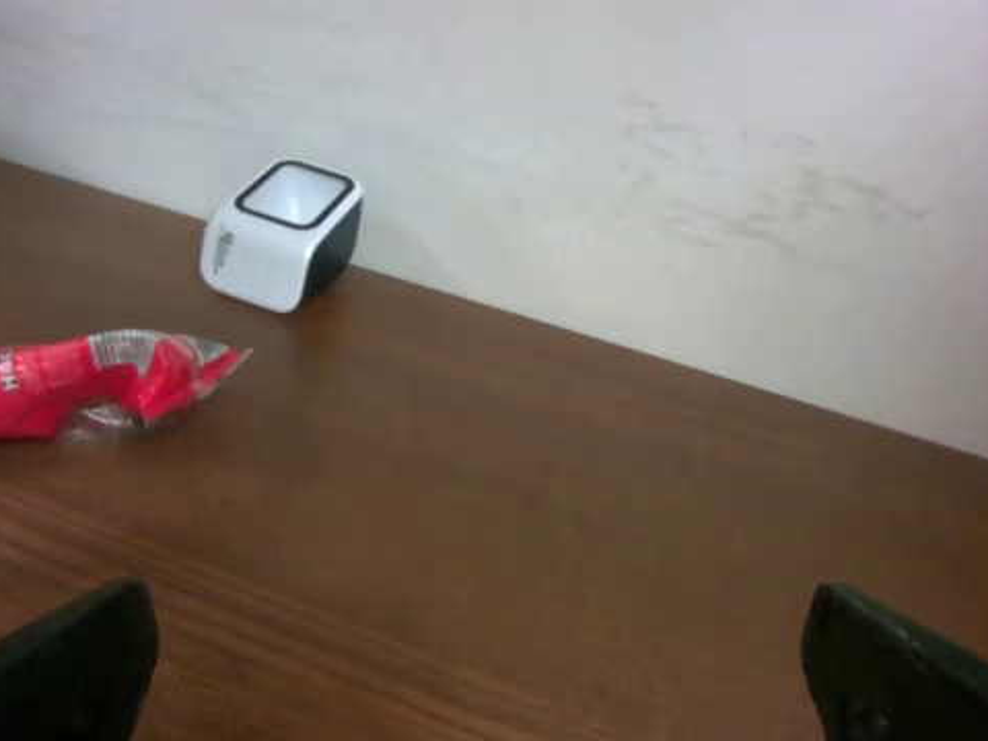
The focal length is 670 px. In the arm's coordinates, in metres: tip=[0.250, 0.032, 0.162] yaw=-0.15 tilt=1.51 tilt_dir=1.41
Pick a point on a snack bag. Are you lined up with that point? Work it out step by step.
Snack bag: at (110, 379)
Spot straight below the gripper: below the image
Offset right in the image: about -0.163 m
Offset up in the image: about 0.222 m
Image right, in the arm's axes = (cos(yaw), sin(yaw)) = (cos(-0.15), sin(-0.15)) = (0.989, -0.149)
Image up, in the arm's axes = (-sin(yaw), cos(yaw)) = (0.149, 0.989)
Move = offset right * image right + offset up * image up = -0.163 * (0.989, -0.149) + 0.222 * (0.149, 0.989) = (-0.128, 0.244) m
Target = tip + move = (0.250, 0.032) + (-0.128, 0.244) = (0.122, 0.276) m
Distance to move = sqrt((-0.128)^2 + 0.244^2) = 0.276 m
Lined up (within 0.02 m)? 0.276 >= 0.02, so no
